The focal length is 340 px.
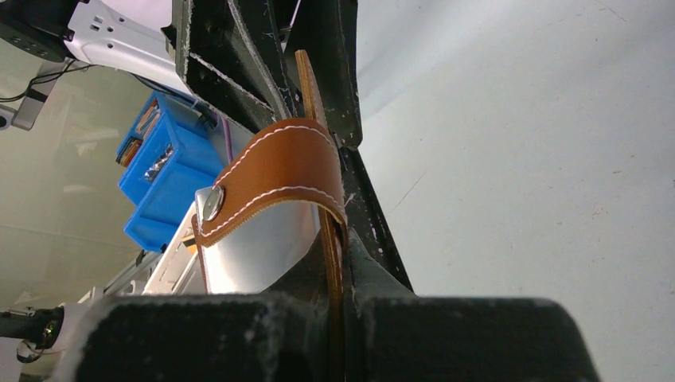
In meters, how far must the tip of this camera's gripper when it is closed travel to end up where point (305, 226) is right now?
0.016

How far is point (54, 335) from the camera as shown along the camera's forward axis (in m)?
0.741

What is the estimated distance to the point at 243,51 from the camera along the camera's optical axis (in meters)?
0.160

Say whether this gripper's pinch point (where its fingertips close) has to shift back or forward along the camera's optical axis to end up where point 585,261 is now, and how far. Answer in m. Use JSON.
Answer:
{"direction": "forward", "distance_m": 0.139}

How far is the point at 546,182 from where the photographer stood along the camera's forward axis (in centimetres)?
32.7

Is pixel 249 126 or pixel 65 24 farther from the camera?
pixel 65 24

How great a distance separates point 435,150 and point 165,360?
1.350ft

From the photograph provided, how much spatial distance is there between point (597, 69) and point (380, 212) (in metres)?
0.269

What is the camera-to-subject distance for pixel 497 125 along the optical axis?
1.232ft

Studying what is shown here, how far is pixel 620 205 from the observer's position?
0.936ft

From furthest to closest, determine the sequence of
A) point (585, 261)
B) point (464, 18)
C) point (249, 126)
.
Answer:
1. point (464, 18)
2. point (585, 261)
3. point (249, 126)

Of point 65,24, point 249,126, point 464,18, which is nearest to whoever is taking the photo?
point 249,126

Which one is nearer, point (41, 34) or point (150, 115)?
point (41, 34)

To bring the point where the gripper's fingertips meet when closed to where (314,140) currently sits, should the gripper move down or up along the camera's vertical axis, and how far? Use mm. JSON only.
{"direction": "up", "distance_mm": 31}

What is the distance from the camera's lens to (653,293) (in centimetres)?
25.7

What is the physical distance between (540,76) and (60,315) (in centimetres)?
103.1

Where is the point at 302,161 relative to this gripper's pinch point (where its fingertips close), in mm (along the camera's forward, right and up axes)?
(-62, -9, 25)

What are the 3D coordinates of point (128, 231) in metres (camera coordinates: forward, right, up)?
(0.665, -0.414, -0.076)

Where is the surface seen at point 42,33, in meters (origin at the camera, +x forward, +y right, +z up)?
(0.373, -0.327, 0.174)

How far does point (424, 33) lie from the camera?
0.485 m

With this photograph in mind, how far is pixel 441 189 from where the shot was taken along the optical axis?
1.293 ft

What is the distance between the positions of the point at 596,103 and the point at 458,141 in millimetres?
133

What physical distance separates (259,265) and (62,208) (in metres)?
1.489

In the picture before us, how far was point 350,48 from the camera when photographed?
7.18 inches

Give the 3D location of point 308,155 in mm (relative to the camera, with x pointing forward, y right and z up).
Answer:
(90, -8, 10)

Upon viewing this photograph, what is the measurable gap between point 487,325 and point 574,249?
0.327m

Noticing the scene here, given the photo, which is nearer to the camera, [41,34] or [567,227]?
[567,227]
